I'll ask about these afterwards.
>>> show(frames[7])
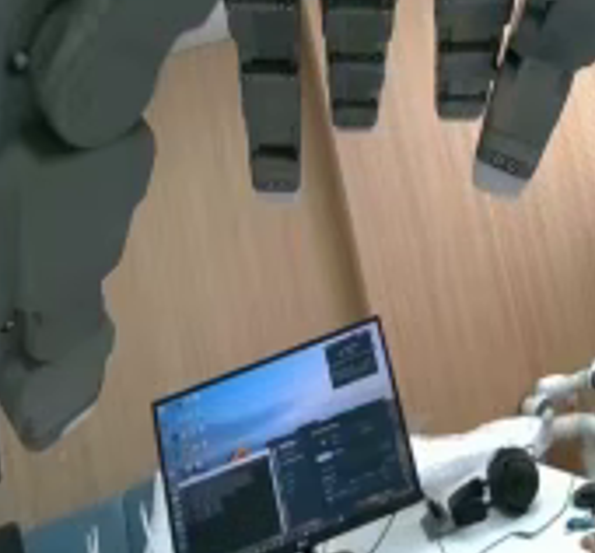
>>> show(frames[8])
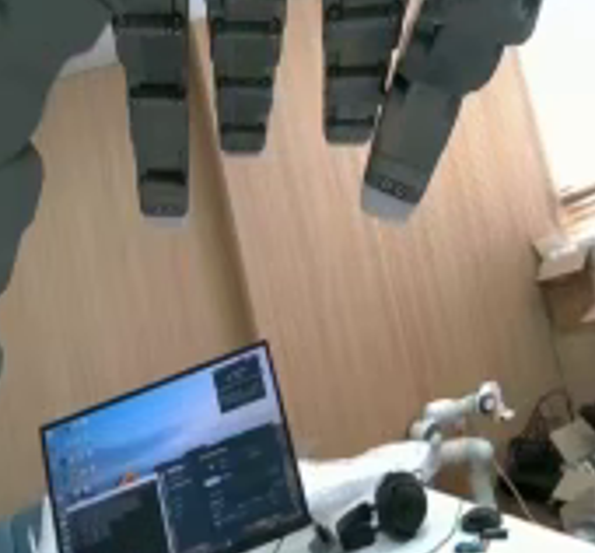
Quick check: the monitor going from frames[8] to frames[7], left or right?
Right
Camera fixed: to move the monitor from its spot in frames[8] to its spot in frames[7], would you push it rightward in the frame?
Yes
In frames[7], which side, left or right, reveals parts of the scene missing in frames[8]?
Left
